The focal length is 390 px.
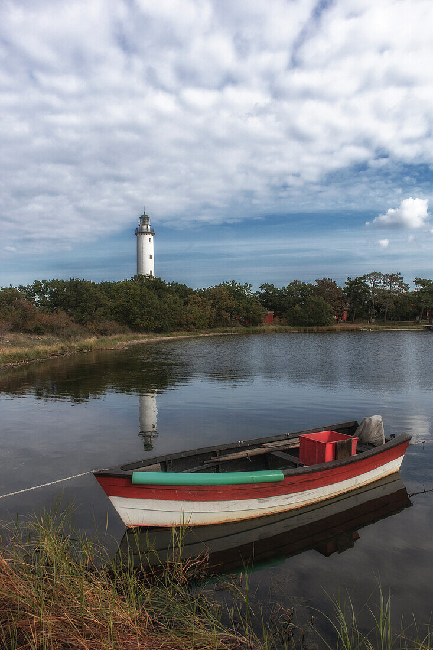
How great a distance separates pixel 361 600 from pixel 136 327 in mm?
56648

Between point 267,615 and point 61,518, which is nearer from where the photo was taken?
point 267,615

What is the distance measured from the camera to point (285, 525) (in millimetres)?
6688

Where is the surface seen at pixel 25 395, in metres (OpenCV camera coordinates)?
(-8.66, 3.20, 17.81)

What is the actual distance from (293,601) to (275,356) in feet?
93.6

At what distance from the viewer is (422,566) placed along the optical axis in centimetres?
562

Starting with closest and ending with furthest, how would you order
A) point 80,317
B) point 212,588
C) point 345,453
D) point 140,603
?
point 140,603 < point 212,588 < point 345,453 < point 80,317

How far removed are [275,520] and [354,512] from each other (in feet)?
5.17

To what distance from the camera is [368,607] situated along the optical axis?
4809 mm

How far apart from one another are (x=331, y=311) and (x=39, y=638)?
74.8m

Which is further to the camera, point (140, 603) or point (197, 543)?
point (197, 543)

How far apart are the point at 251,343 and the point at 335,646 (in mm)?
41422

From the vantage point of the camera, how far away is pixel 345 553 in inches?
236

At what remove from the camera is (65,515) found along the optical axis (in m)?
6.17

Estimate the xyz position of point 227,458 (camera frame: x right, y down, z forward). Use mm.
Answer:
(204, 2557, 7531)

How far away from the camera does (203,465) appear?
727cm

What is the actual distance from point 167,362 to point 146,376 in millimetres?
6797

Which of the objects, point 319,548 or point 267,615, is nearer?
point 267,615

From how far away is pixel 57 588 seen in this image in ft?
13.0

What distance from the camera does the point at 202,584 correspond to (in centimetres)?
517

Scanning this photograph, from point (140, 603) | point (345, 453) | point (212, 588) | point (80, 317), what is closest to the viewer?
point (140, 603)

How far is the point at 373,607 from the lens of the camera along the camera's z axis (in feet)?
15.9

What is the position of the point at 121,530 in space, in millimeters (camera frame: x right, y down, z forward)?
(-1579, 3409, 6516)
